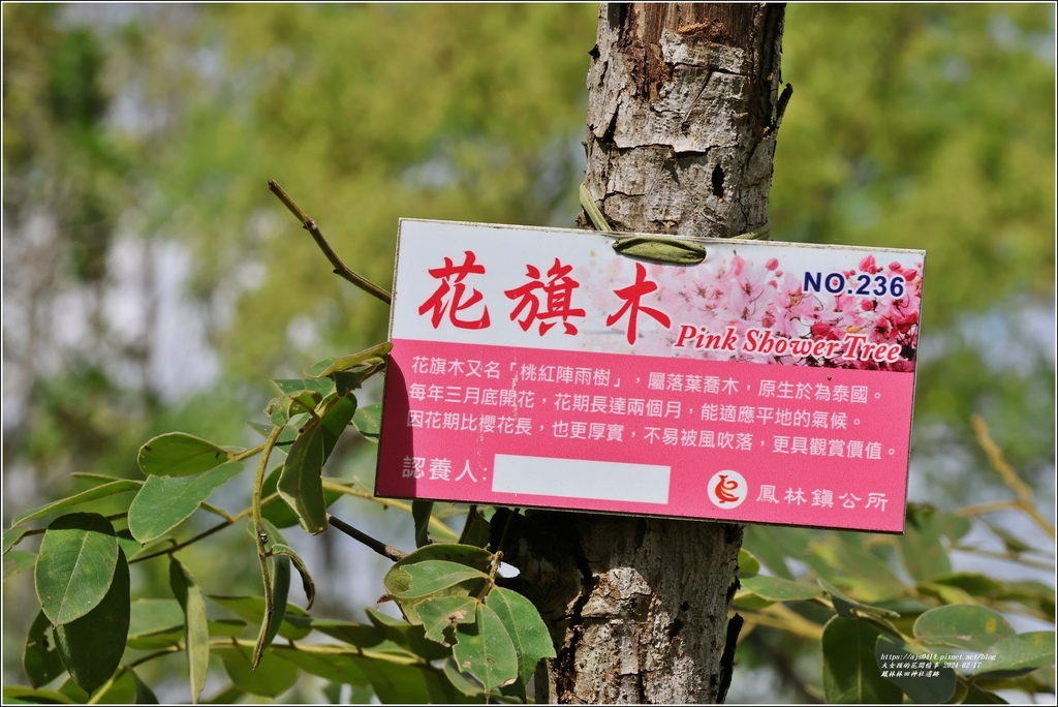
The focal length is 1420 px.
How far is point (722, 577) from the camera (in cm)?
58.0
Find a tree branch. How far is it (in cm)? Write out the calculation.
Pixel: (327, 247)
Opposite edges: (268, 180), (387, 304)
Span in pixels = √((387 − 268)² + (304 − 180)²) = 172 px
Physical span ≈ 6.9 cm
Distance from the camera = focal length × physical span ÷ span in pixels = 1420 × 6.9 ÷ 172 = 57.0 cm
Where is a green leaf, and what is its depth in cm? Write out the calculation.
Pixel: (312, 462)
Opposite edges: (299, 521), (336, 398)
Span in pixels = √((336 − 299)² + (521 − 398)²) = 128 px
Physical span ≈ 4.9 cm
Distance from the camera = focal length × physical span ÷ span in pixels = 1420 × 4.9 ÷ 128 = 54.4 cm
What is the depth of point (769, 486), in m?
0.56
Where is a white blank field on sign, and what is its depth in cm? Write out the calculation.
Pixel: (581, 480)
Opposite edges: (492, 473), (667, 484)
Span in pixels = √((667 − 492)² + (484 − 473)²) = 175 px
Physical span ≈ 6.9 cm
Distance from the camera = focal length × physical span ÷ span in pixels = 1420 × 6.9 ÷ 175 = 56.0 cm
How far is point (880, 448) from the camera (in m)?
0.56
